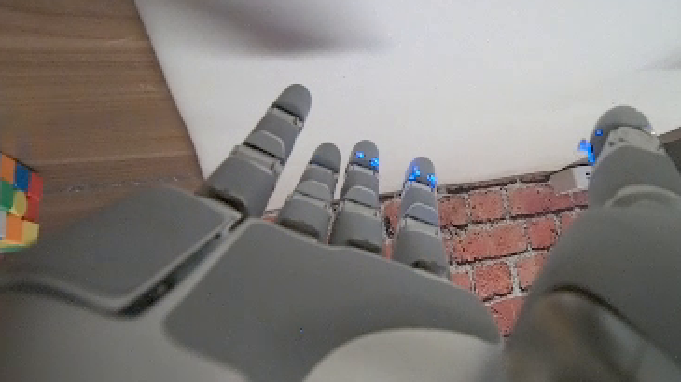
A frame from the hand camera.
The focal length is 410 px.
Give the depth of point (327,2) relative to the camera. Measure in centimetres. Approx. 19.6 centimetres
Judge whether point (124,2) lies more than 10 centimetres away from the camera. Yes
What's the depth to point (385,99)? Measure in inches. Approx. 12.5 inches
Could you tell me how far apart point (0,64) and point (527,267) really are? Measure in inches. Approx. 34.0 inches
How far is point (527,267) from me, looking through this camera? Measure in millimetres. Approx. 849 millimetres
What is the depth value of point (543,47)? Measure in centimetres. Approx. 26.5 centimetres
